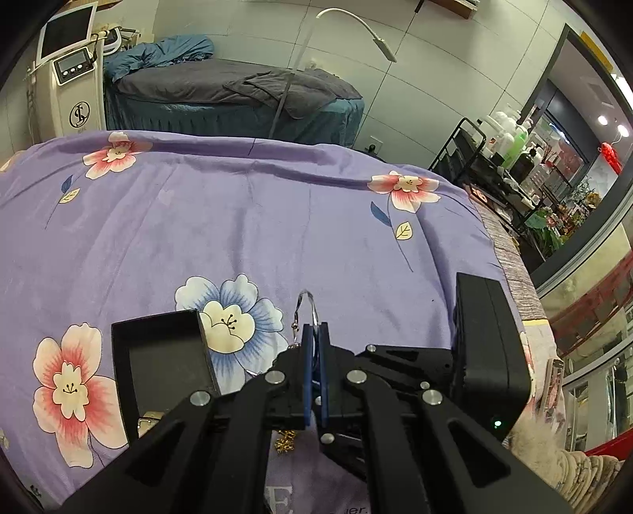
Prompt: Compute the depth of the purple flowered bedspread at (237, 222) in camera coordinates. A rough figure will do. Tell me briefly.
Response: 327mm from the camera.

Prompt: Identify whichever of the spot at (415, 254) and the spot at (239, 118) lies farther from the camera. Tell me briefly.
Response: The spot at (239, 118), by depth.

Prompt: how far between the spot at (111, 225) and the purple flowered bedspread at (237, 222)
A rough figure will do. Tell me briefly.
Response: Best guess: 201mm.

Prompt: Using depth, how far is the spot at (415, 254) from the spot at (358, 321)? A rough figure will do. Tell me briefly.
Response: Close to 161mm.

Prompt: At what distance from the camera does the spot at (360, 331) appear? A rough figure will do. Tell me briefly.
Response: The depth is 274mm.

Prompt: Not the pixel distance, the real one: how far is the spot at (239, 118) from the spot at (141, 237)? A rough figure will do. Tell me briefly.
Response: Roughly 711mm in a straight line.

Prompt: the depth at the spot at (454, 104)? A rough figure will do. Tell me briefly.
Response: The camera is 922mm from the spot at (454, 104).

